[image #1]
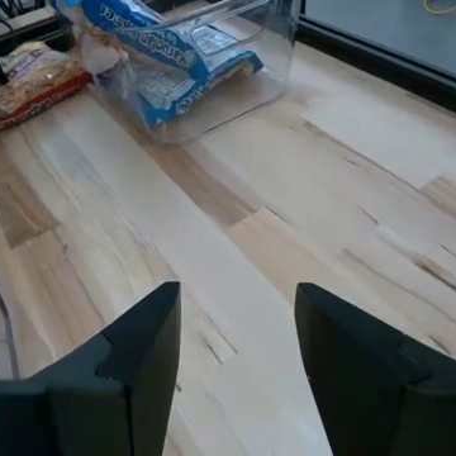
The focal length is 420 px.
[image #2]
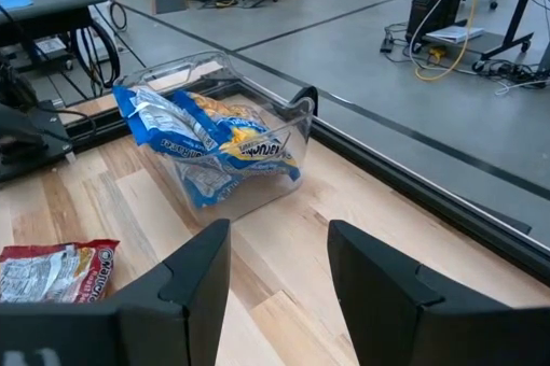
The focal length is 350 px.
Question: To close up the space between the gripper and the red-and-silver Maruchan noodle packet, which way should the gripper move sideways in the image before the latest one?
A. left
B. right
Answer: A

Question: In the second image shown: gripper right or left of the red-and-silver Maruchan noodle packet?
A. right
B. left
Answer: A

